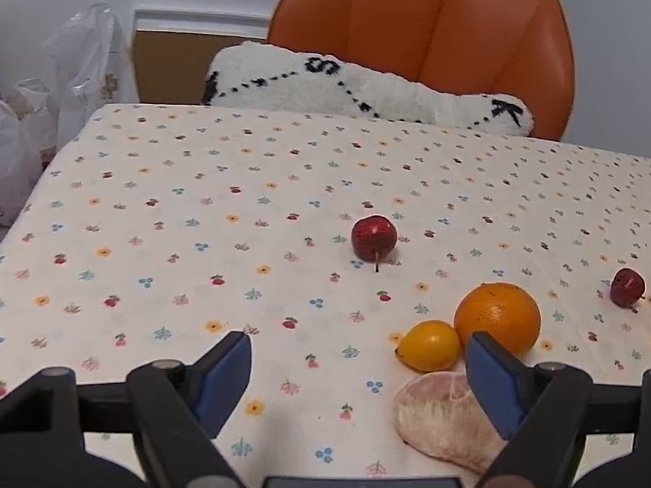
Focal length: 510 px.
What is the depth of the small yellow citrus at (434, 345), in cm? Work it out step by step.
Real span ≈ 3.0 cm
Edge pixels: (398, 360), (458, 337)
Span in the image = √((458 - 398)² + (360 - 337)²) = 64 px
Depth = focal length × real span / span in the image = 510 × 3.0 / 64 = 23.9 cm
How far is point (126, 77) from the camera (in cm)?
135.3
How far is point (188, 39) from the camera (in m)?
1.420
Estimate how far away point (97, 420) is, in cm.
8.7
